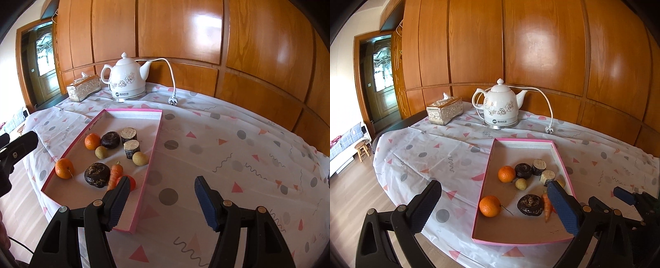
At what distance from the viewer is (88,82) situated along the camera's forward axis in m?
0.512

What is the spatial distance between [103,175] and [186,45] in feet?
1.620

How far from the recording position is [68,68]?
2.552 ft

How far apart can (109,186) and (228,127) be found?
0.335 m

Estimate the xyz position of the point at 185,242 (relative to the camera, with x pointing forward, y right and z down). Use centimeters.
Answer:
(13.2, 3.2, 13.6)

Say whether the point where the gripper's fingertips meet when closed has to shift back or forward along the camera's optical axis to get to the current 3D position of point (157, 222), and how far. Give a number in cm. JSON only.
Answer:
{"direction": "forward", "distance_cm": 2.7}

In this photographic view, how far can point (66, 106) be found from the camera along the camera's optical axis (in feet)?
1.624

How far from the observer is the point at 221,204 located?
71 millimetres

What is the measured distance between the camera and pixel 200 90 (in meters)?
0.458

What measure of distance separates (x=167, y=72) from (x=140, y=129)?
0.321 meters

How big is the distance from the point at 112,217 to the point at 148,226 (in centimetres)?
11.2

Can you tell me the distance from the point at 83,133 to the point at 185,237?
306 mm

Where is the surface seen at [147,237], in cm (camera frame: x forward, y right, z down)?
(13.8, -2.0, 12.8)

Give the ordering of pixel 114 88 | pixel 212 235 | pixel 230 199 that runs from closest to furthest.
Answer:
pixel 212 235, pixel 230 199, pixel 114 88

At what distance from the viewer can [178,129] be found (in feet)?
1.055

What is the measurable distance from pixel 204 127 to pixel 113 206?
1.029 feet

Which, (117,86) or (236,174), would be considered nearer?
(236,174)

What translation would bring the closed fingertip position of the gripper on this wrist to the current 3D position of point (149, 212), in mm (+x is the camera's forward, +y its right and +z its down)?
(37, -20, 66)

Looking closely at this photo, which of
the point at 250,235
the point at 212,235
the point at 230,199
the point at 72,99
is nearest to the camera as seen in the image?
the point at 250,235

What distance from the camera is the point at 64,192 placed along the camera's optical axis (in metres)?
0.171

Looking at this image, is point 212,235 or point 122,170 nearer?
point 212,235

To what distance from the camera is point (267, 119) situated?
1.198 feet

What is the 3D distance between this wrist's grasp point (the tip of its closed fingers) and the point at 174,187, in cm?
8.4

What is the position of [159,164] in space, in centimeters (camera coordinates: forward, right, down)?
(23.6, -0.5, 3.9)

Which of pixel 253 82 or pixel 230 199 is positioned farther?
pixel 253 82

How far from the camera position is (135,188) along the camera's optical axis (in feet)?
0.637

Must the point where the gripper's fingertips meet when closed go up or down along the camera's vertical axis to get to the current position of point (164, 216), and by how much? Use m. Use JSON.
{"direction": "down", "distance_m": 0.070}
